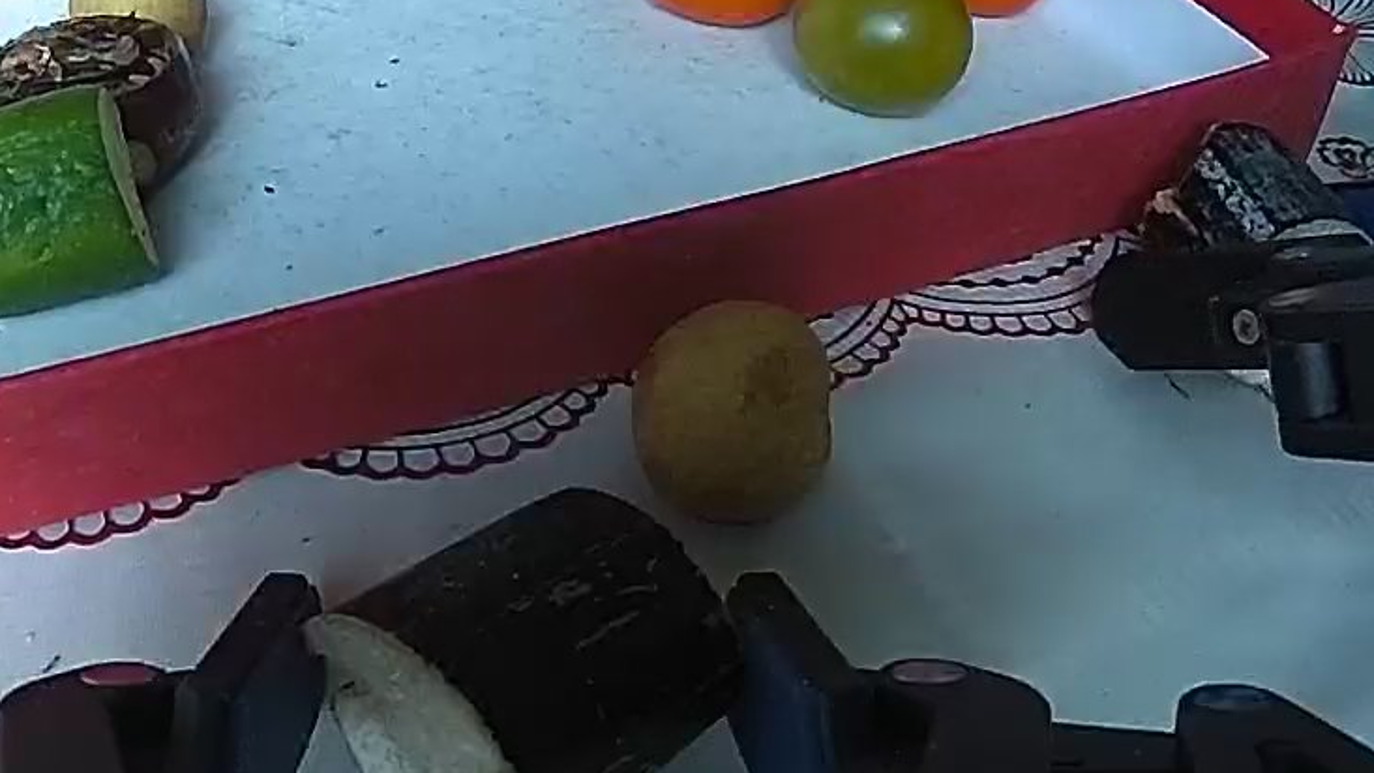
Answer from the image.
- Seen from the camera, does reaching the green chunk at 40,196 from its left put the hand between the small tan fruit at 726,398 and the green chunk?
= no
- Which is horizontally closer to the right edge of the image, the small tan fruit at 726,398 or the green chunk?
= the small tan fruit
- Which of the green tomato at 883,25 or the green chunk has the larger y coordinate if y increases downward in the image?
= the green chunk
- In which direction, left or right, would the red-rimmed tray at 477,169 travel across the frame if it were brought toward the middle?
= right
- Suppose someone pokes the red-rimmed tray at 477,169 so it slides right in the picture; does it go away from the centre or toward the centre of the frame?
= toward the centre
